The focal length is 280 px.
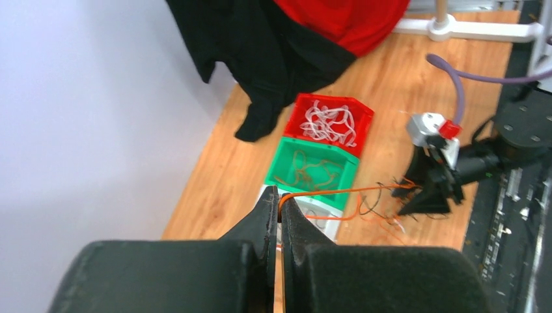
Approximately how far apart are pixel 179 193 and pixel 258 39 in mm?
488

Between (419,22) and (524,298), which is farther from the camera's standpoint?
(419,22)

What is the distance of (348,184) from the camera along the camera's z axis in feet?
1.98

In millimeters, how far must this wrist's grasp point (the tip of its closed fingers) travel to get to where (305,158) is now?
554

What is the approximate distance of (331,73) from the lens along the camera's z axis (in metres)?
0.73

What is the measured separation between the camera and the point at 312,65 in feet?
2.42

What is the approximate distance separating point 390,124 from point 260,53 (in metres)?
0.36

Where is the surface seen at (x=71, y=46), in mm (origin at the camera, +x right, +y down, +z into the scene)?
(-403, -217, 536)

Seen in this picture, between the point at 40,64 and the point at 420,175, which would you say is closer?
the point at 420,175

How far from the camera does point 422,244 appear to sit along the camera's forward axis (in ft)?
1.75

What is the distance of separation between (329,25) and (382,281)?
2.550 feet

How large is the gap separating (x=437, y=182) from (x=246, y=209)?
0.47 metres

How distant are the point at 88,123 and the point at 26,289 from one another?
0.36 m

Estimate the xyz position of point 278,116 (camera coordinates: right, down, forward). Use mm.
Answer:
(-6, -118, 776)

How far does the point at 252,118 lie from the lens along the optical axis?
79.4 cm

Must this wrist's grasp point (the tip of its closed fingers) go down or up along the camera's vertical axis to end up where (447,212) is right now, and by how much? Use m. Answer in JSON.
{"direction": "down", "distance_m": 0.064}

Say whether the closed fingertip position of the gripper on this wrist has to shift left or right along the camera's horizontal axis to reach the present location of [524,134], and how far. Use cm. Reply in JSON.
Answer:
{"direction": "right", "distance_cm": 27.6}

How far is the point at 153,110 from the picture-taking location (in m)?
0.71

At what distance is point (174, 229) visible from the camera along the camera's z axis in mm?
801

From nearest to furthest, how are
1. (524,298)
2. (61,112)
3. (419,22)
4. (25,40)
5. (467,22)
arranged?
(524,298) → (25,40) → (61,112) → (467,22) → (419,22)

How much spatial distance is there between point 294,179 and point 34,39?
0.57m

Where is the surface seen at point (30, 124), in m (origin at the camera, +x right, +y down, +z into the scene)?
(-0.462, -0.065, 0.513)

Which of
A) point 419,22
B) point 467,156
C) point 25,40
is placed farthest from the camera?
point 419,22

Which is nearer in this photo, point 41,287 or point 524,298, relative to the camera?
point 524,298

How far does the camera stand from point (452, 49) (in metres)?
0.65

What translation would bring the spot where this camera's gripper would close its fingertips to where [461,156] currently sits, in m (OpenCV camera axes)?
(0.257, -0.022, 0.246)

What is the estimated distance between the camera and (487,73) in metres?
0.60
